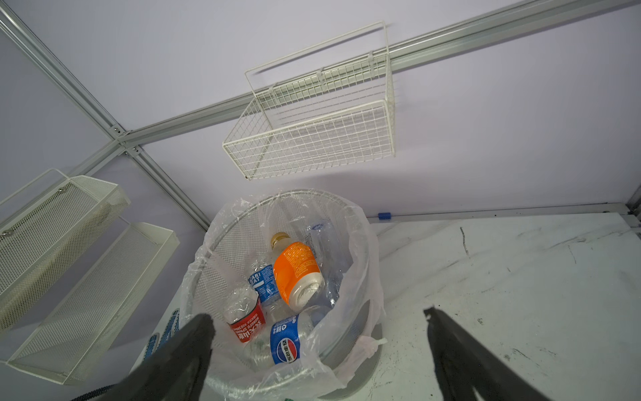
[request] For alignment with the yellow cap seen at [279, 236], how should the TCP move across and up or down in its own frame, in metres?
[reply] 0.066 meters left; 0.167 meters down
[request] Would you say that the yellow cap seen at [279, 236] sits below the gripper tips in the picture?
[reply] No
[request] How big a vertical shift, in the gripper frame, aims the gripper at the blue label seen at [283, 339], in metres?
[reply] 0.198 meters down
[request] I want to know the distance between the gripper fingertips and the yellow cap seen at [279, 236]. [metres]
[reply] 0.334 meters
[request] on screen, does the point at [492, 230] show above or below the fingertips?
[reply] Above
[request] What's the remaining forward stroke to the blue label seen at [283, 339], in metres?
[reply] 0.119 meters
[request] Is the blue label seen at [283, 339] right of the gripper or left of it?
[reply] Left
